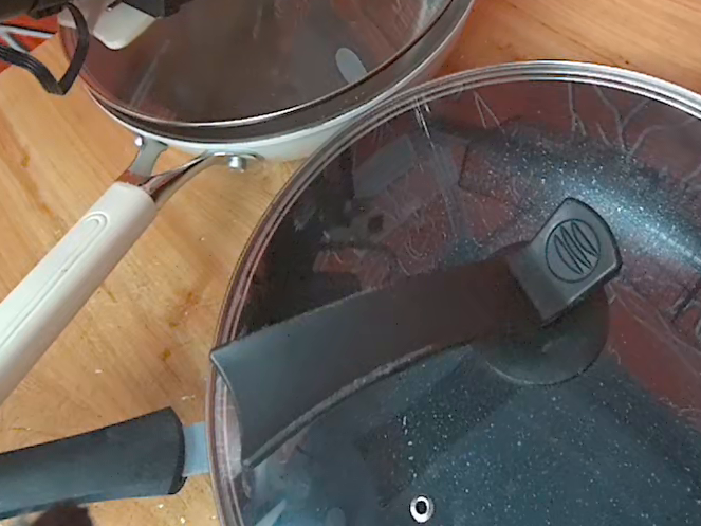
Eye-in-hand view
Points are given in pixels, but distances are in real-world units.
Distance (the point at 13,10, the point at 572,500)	0.321 meters
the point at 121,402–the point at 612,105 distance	0.341 meters
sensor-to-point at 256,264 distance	0.383 meters
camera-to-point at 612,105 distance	0.384 meters
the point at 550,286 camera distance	0.288 meters
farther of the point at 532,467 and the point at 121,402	the point at 121,402
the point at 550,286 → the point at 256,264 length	0.161 meters
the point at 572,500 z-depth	0.292 meters
